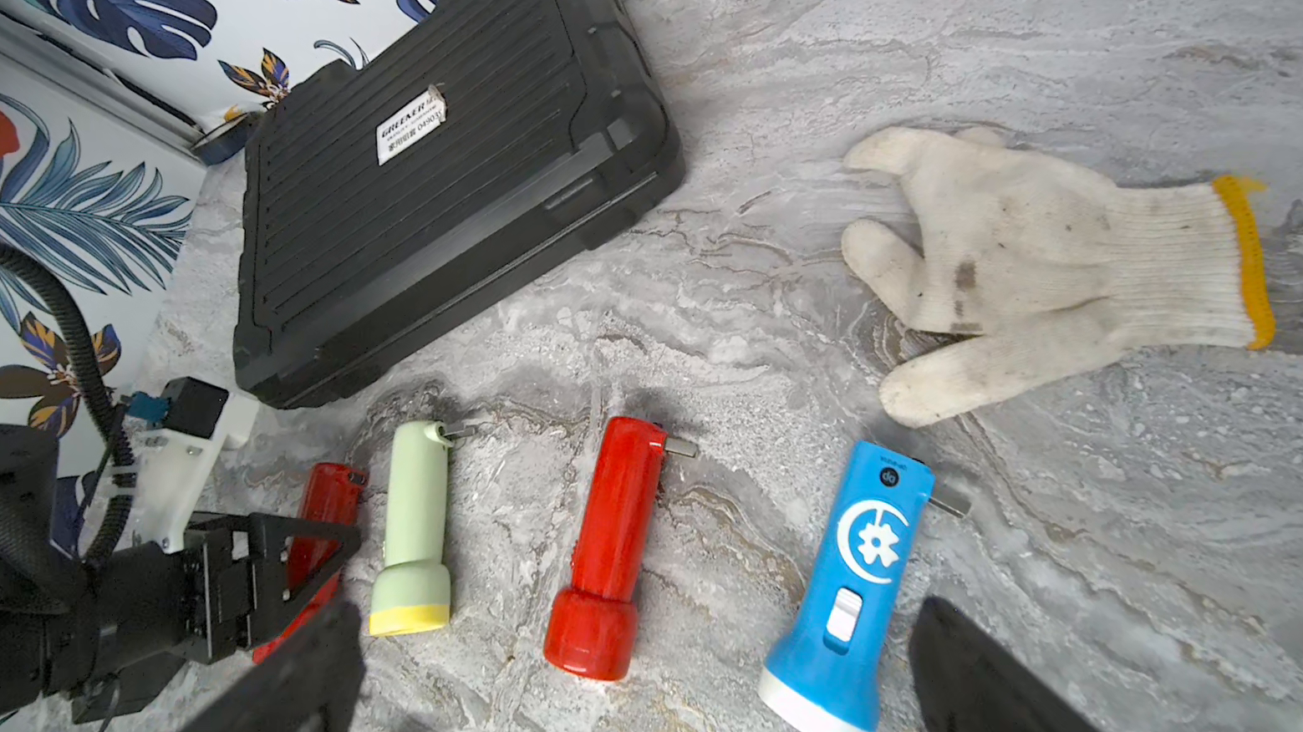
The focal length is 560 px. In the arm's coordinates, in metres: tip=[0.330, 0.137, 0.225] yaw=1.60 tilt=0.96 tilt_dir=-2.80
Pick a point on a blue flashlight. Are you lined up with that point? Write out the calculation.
Blue flashlight: at (851, 585)
Where the gripper would land if lowered straight down: (812, 609)
Gap right in the picture ≈ 0.018 m
Gap up in the picture ≈ 0.009 m
Picture right, in the arm's axes = (cos(yaw), sin(yaw)) = (cos(1.60), sin(1.60)) = (-0.029, 1.000)
Picture up, in the arm's axes = (-sin(yaw), cos(yaw)) = (-1.000, -0.029)
Move = gap right · picture right + gap up · picture up = 0.018 · (-0.029, 1.000) + 0.009 · (-1.000, -0.029) = (-0.010, 0.018) m
Target = tip + move = (0.330, 0.137) + (-0.010, 0.018) = (0.320, 0.155) m
Length of the move = √((-0.010)² + 0.018²) = 0.021 m
Lined up (within 0.02 m)? 0.021 ≥ 0.02, so no
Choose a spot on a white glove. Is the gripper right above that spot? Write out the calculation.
White glove: at (1051, 267)
Where the gripper would land if lowered straight down: (812, 609)
Gap right in the picture ≈ 0.126 m
Gap up in the picture ≈ 0.138 m
Picture right, in the arm's axes = (cos(yaw), sin(yaw)) = (cos(1.60), sin(1.60)) = (-0.029, 1.000)
Picture up, in the arm's axes = (-sin(yaw), cos(yaw)) = (-1.000, -0.029)
Move = gap right · picture right + gap up · picture up = 0.126 · (-0.029, 1.000) + 0.138 · (-1.000, -0.029) = (-0.142, 0.122) m
Target = tip + move = (0.330, 0.137) + (-0.142, 0.122) = (0.188, 0.259) m
Length of the move = √((-0.142)² + 0.122²) = 0.187 m
Lined up (within 0.02 m)? 0.187 ≥ 0.02, so no
